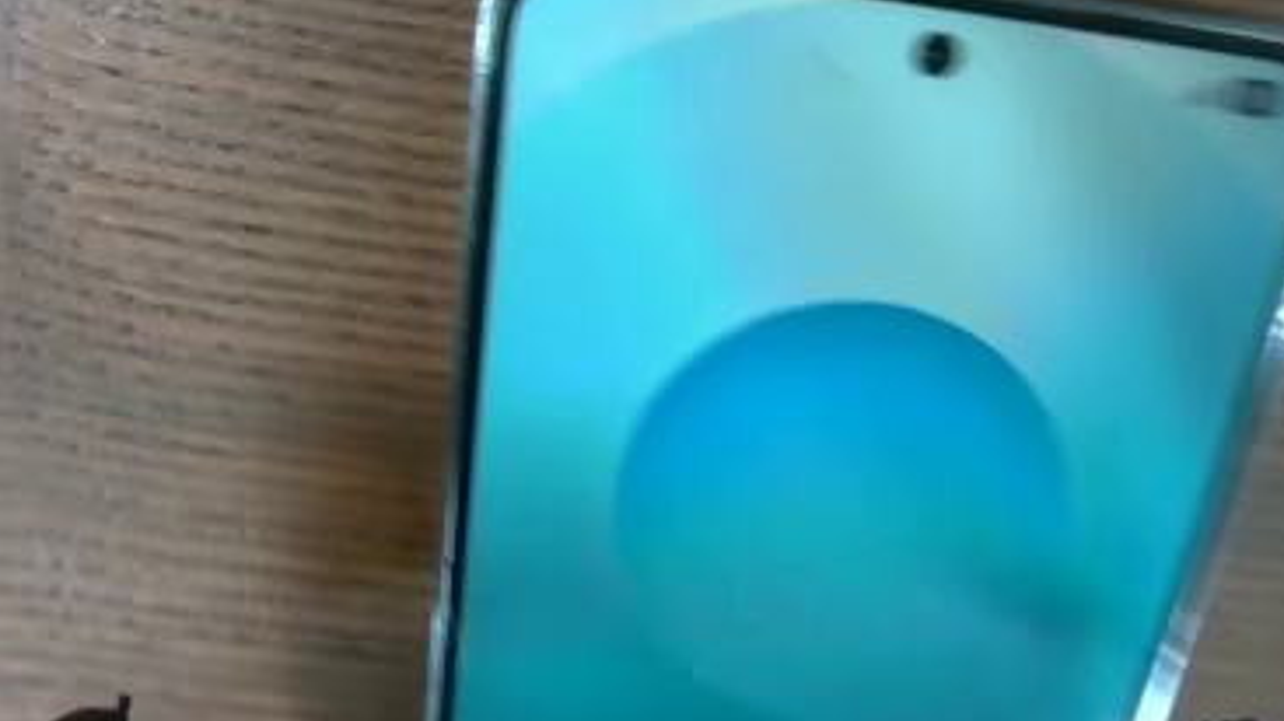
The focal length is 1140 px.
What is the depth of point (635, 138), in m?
0.09
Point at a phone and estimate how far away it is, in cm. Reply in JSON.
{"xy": [907, 218], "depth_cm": 9.6}
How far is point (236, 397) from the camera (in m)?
0.11
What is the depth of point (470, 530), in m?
0.11
